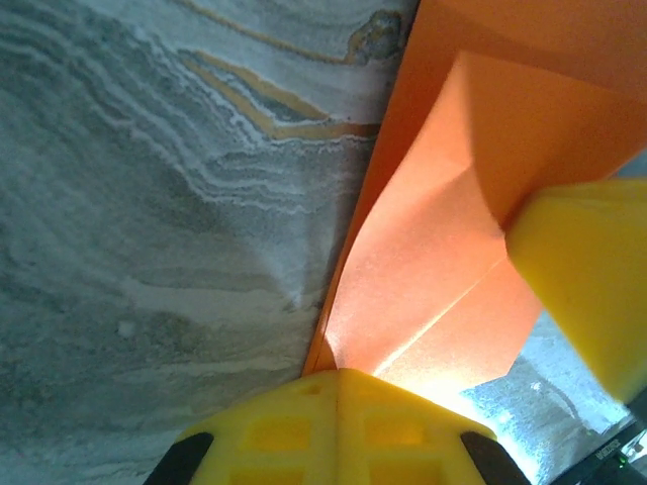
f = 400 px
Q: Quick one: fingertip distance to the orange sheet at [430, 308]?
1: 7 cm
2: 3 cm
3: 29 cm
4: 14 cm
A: 2
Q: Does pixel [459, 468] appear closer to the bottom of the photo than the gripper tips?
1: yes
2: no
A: 1
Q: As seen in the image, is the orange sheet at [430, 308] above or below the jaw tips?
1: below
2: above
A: 2
